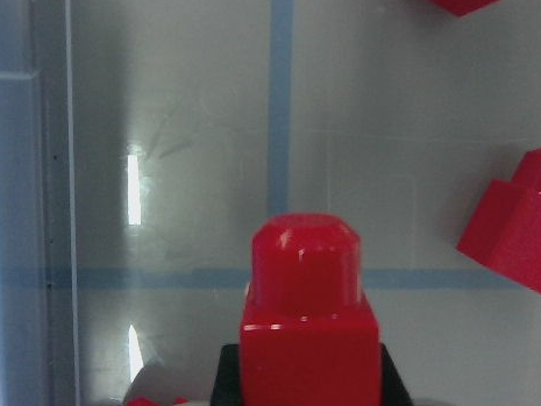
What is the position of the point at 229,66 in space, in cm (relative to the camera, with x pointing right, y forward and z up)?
(-1.8, 24.1, 6.1)

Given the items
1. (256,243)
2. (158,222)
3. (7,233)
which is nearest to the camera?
(256,243)

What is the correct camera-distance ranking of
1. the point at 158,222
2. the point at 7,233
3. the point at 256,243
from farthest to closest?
the point at 158,222 → the point at 7,233 → the point at 256,243

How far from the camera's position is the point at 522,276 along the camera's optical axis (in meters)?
0.240

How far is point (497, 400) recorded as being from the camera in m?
0.282

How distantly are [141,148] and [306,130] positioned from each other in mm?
76

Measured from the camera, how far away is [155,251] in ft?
0.850

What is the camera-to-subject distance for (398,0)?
239mm

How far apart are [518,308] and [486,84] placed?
0.114 metres

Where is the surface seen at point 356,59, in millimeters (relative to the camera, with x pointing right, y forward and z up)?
(39, 243, 65)

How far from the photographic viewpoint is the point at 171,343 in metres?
0.269

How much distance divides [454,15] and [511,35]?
1.11 inches

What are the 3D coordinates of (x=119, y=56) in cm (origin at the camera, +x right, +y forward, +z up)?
(-6.7, 23.8, 6.5)

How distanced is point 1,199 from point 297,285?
15.2 cm

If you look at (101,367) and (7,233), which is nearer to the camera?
(7,233)

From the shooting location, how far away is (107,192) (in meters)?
0.251

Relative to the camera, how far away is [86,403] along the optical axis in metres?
0.271

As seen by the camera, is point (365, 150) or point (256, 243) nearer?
point (256, 243)

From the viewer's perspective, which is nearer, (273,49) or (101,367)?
(273,49)

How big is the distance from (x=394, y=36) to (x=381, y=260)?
10.5cm

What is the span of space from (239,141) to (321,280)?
0.128 meters

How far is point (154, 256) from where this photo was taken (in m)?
0.259

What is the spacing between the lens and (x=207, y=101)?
0.245 metres
